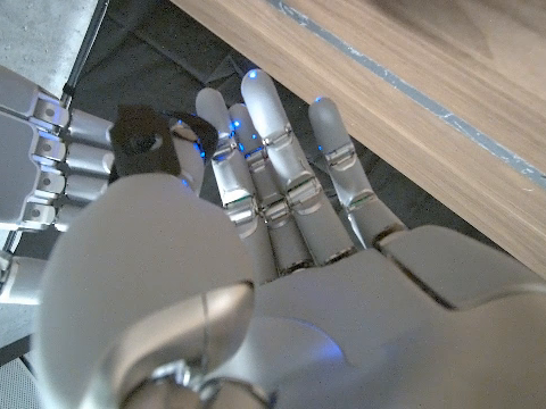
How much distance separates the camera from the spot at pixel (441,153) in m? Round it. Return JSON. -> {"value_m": 0.29}
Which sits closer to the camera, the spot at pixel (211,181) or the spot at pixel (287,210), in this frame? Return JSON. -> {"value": "spot at pixel (287,210)"}
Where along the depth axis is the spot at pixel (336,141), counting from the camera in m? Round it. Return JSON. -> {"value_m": 0.11}
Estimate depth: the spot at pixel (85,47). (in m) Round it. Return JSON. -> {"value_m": 0.67}
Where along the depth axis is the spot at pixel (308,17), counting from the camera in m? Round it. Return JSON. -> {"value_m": 0.24}
